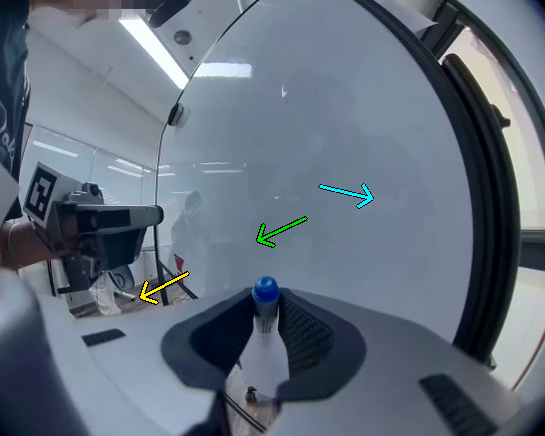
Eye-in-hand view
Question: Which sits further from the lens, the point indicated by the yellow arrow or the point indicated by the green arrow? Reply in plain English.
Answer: Looks like the point indicated by the yellow arrow.

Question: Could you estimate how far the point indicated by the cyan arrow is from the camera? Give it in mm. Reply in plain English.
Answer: I'd estimate 117 mm.

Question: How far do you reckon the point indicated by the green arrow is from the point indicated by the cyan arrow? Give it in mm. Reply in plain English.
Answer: They're about 147 mm apart.

